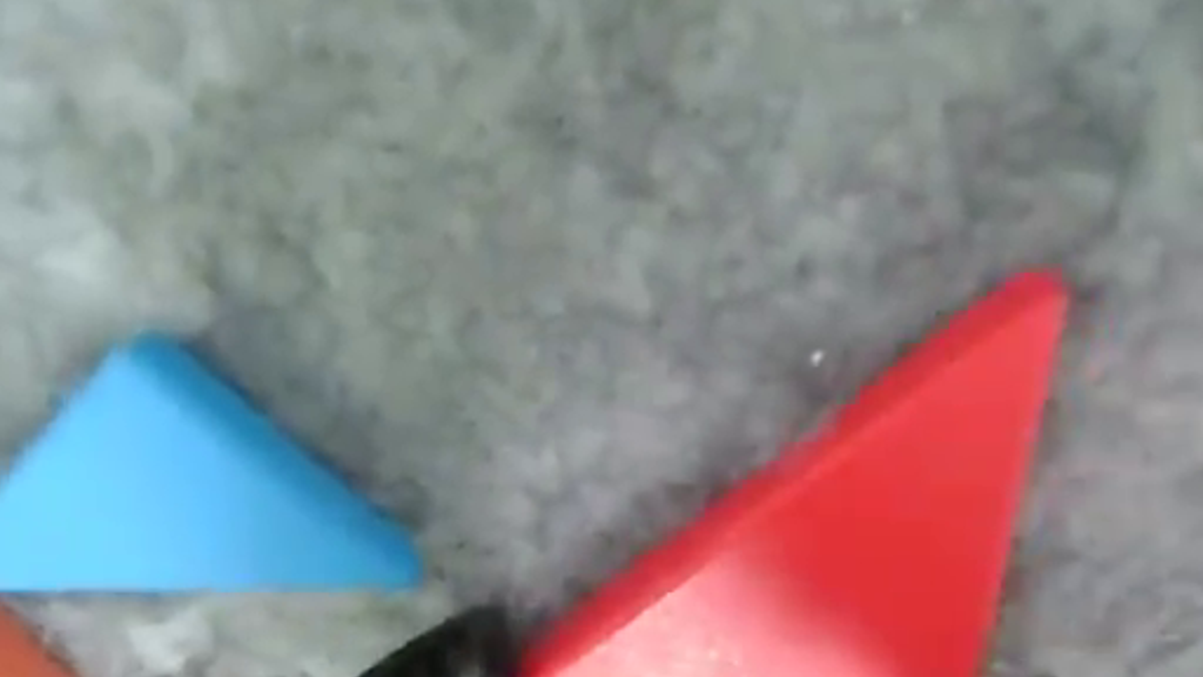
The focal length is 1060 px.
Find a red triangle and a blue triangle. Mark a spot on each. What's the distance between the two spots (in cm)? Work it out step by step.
Red triangle: pixel (807, 668), depth ~ 10.6 cm
Blue triangle: pixel (167, 492), depth ~ 9.9 cm
Gap across the image ~ 6.3 cm
Depth gap = 10.6 - 9.9 = 0.7 cm
Distance = sqrt(gap across the image**2 + depth gap**2) = sqrt(6.3**2 + 0.7**2) = 6.3 cm
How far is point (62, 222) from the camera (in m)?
0.10
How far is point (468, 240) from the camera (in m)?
0.10
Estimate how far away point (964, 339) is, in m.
0.09
